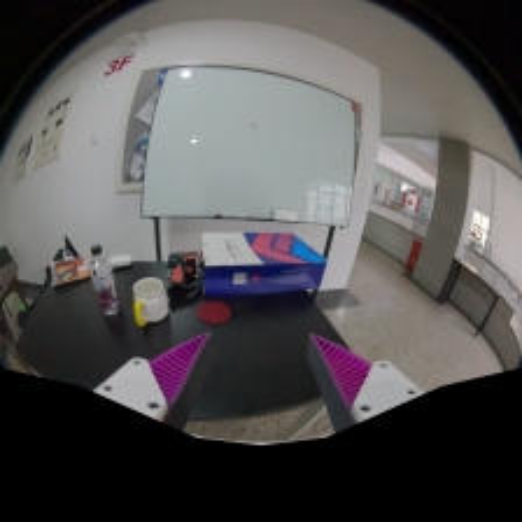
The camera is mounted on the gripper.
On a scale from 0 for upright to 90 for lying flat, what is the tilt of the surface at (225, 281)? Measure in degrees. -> Around 8°
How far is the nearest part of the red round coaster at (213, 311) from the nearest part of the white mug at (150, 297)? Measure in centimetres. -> Around 8 cm
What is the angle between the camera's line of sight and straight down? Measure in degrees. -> Around 66°
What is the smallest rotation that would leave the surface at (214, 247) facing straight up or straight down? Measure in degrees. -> Around 4°
